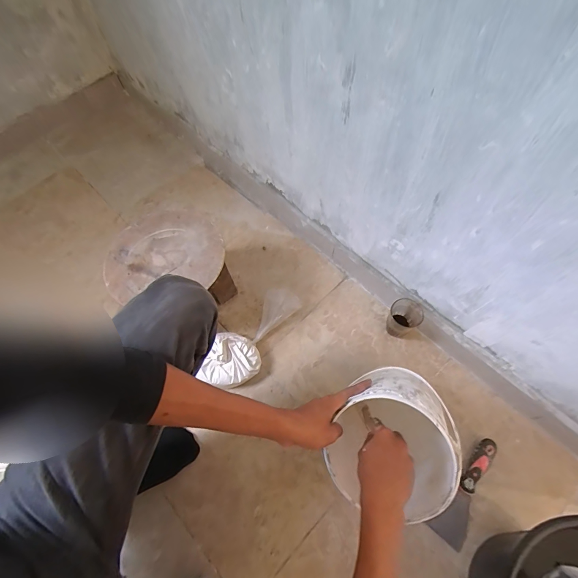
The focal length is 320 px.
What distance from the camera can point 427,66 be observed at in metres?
0.375

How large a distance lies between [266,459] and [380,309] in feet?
1.331

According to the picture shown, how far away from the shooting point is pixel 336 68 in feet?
1.519

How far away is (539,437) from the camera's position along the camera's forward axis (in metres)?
0.627

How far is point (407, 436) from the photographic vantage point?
567mm

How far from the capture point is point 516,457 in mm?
607

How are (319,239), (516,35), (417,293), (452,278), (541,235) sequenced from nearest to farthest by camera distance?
(516,35)
(541,235)
(452,278)
(417,293)
(319,239)

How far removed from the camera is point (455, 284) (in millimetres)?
573

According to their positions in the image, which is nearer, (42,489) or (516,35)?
(516,35)

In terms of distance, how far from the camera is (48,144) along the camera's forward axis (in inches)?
41.50

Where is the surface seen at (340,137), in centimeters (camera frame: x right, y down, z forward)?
(8.8, -25.9, 54.9)

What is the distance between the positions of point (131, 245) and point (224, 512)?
0.549 metres

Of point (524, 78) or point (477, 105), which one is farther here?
point (477, 105)

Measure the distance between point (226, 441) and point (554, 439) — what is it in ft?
2.105

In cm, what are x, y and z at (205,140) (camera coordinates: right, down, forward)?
(-24.1, -43.1, 93.0)

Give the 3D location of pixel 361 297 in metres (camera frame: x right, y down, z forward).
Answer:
(0.175, 0.020, 0.770)

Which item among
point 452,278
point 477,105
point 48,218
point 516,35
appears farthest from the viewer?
point 48,218

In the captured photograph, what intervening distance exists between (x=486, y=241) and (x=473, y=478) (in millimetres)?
435

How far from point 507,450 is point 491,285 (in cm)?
34.3

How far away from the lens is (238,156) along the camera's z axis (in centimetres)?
83.8

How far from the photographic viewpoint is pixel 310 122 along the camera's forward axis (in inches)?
22.46

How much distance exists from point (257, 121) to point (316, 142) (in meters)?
0.175

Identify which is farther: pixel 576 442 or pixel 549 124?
pixel 576 442
